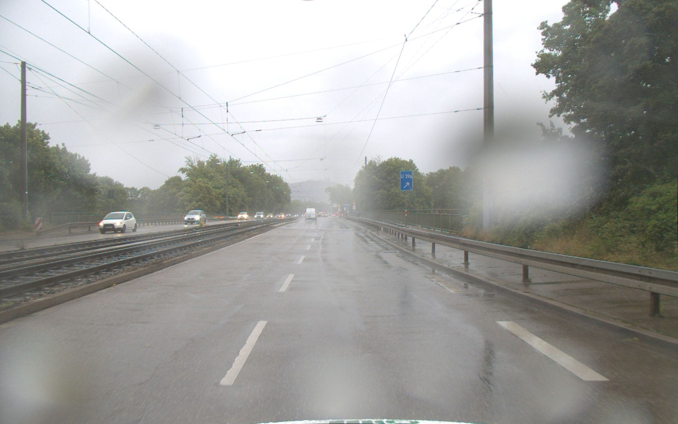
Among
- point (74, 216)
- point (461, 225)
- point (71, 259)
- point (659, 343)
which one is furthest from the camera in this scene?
point (74, 216)

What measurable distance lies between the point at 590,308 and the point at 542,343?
6.78 feet

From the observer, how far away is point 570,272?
32.4 ft

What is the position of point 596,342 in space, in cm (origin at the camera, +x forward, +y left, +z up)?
(680, -300, -152)

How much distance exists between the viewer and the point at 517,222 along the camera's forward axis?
73.9 feet

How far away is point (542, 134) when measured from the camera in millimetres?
25620

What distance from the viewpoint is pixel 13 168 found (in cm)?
4280

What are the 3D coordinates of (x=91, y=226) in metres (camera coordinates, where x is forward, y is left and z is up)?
(45.40, 20.17, -1.34)

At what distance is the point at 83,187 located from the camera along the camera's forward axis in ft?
179

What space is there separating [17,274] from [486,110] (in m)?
20.8

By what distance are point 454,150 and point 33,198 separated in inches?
1509

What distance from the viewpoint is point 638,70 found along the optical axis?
1424 centimetres

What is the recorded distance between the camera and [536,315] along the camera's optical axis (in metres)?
8.50

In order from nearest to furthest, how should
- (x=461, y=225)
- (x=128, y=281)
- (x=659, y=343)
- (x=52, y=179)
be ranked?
(x=659, y=343)
(x=128, y=281)
(x=461, y=225)
(x=52, y=179)

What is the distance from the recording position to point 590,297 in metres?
9.52

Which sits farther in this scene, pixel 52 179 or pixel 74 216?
pixel 74 216

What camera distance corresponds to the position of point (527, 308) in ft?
30.0

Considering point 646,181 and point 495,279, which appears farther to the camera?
point 646,181

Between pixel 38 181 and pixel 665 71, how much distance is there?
4873 centimetres

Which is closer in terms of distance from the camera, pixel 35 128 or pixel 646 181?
pixel 646 181

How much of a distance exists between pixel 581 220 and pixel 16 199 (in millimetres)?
39135

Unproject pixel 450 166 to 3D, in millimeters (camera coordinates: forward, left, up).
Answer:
(27334, -5091, 1940)

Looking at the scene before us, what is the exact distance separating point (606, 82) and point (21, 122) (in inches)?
1896
